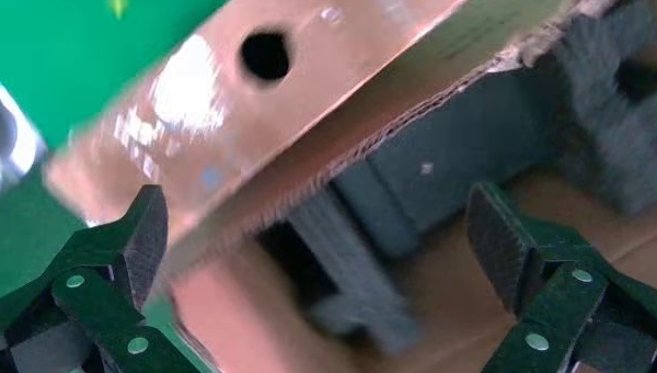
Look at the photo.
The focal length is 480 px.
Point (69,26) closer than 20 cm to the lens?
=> No.
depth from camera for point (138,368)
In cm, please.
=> Close to 7.6 cm.
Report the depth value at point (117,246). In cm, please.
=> Around 11.1 cm.
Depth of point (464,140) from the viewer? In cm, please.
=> Somewhere near 40.7 cm.
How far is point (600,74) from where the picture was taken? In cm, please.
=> I'd estimate 31.8 cm.
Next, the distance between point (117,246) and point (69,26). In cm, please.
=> Around 32.5 cm, point to point.
